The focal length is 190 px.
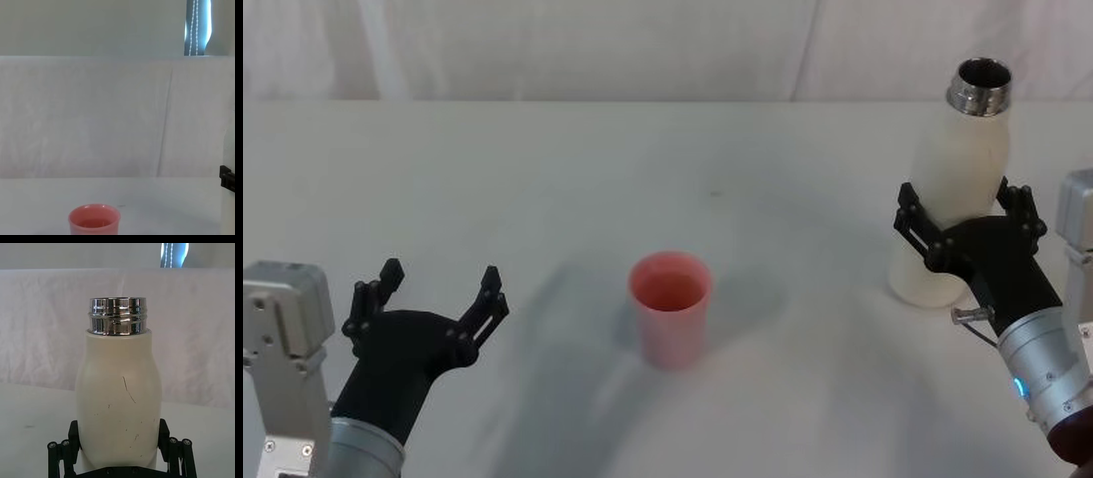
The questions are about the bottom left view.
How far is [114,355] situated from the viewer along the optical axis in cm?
12.4

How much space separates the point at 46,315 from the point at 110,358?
0.459 meters

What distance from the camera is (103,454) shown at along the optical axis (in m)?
0.141

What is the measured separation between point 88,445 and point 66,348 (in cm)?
42.7

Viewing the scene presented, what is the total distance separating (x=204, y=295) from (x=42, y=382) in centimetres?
50.3

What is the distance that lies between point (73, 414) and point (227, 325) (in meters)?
0.405

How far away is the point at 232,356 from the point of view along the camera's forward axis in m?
0.476

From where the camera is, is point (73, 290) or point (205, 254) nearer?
point (73, 290)

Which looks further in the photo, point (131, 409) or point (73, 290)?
point (73, 290)

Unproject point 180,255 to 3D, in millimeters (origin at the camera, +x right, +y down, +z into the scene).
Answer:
(200, -330, 615)

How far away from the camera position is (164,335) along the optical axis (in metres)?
0.488

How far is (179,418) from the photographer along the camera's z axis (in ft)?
1.327

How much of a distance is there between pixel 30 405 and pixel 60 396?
73mm

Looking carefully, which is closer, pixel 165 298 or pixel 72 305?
pixel 165 298

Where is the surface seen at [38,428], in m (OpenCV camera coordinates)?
(-0.146, 0.127, 0.350)

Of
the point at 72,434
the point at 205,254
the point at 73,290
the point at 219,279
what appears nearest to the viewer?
the point at 72,434

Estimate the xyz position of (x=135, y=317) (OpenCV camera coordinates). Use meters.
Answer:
(0.012, -0.027, 0.124)

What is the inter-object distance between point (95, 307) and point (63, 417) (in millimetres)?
318

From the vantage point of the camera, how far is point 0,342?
22.58 inches

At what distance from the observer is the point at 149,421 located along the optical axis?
5.54 inches

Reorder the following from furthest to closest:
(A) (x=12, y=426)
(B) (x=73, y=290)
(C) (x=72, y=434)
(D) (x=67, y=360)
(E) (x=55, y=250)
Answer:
(E) (x=55, y=250), (D) (x=67, y=360), (B) (x=73, y=290), (A) (x=12, y=426), (C) (x=72, y=434)

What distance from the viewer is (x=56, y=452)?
142 millimetres

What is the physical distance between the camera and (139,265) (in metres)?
0.677
